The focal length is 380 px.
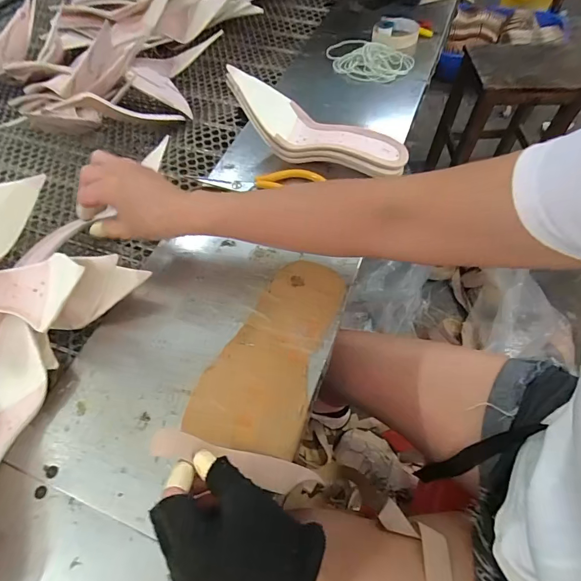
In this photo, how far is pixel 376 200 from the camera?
338 mm

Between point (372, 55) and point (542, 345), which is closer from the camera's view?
point (372, 55)

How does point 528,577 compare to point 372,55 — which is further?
point 372,55

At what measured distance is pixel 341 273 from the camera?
0.43 metres

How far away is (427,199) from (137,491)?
1.136 feet

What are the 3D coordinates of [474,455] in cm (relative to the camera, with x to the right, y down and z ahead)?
(21.4, 19.2, 44.7)

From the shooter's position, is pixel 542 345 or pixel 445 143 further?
pixel 445 143

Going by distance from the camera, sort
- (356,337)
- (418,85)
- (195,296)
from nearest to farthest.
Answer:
1. (195,296)
2. (356,337)
3. (418,85)

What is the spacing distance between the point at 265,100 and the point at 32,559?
54.2 centimetres

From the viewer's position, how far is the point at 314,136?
518 millimetres

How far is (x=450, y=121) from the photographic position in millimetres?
1573

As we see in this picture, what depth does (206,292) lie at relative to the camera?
1.376ft

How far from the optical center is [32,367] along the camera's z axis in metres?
0.35

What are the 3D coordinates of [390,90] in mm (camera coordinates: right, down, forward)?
(173, -346, 661)

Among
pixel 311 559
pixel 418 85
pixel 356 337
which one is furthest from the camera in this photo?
pixel 418 85

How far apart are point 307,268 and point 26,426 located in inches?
12.17

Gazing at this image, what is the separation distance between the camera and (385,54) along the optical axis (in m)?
0.66

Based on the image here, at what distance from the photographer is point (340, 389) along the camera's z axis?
58.9 cm

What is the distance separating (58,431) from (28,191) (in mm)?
283

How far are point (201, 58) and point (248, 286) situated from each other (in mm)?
522

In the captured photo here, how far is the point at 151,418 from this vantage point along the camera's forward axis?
0.35m

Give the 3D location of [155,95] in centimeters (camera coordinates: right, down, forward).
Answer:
(-21.2, -30.6, 59.4)

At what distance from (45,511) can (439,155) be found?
172.5cm
